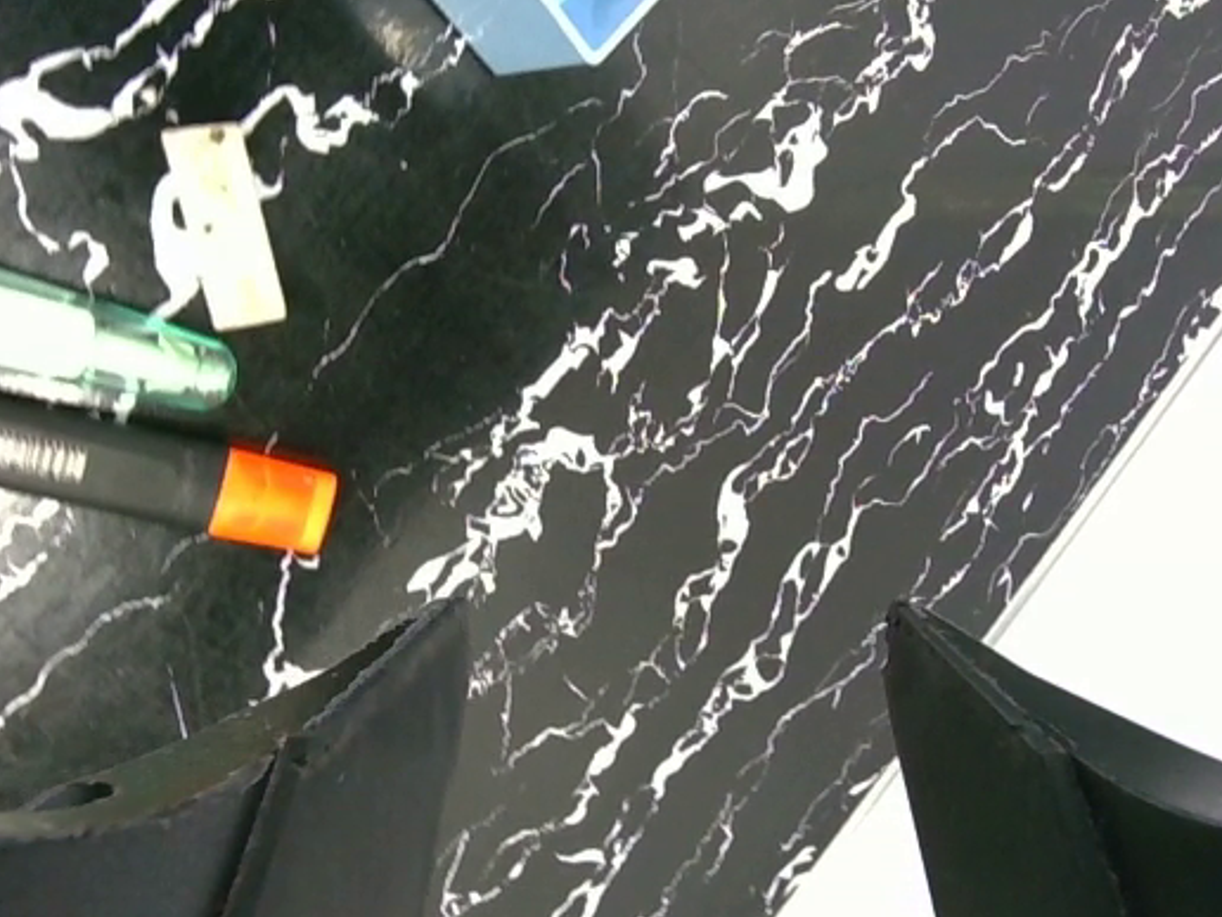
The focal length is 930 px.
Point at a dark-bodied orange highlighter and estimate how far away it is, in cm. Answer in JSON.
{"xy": [223, 489], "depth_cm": 27.4}
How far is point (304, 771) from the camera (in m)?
0.085
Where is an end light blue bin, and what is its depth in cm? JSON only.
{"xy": [534, 13], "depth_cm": 23.9}
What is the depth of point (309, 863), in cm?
8.7
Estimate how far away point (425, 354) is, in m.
0.309
